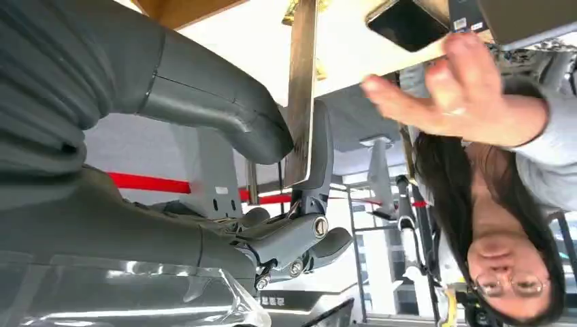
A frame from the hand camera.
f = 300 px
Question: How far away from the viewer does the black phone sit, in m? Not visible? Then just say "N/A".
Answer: Seen from the camera, the black phone lies at a depth of 0.45 m.

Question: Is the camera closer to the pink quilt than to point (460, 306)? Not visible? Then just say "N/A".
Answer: N/A

